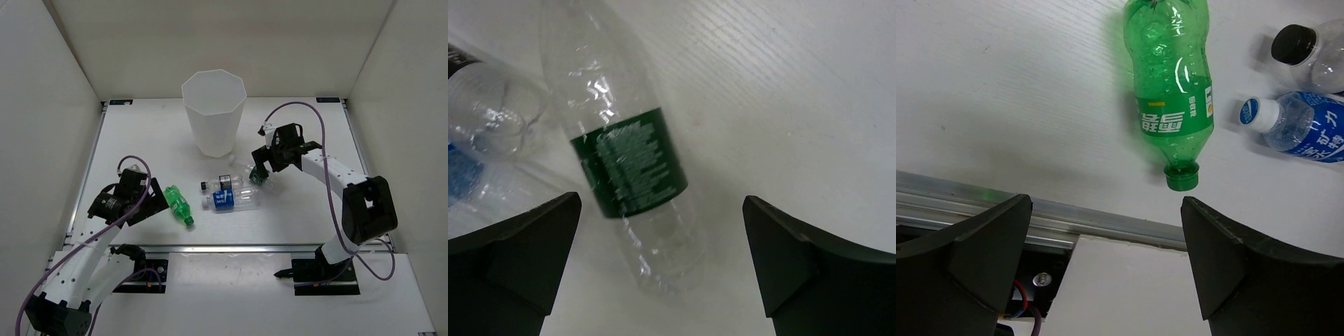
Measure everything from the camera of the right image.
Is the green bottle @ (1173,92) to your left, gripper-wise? no
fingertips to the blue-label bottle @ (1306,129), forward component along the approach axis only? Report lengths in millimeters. The blue-label bottle @ (1306,129) is 103 mm ahead.
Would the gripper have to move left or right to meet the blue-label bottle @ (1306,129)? Right, judging by the image.
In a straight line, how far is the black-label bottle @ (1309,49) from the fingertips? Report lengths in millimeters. 218 mm in a straight line.
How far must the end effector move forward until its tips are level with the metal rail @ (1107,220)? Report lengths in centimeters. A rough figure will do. 7 cm along the approach axis.
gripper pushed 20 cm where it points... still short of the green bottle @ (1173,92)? no
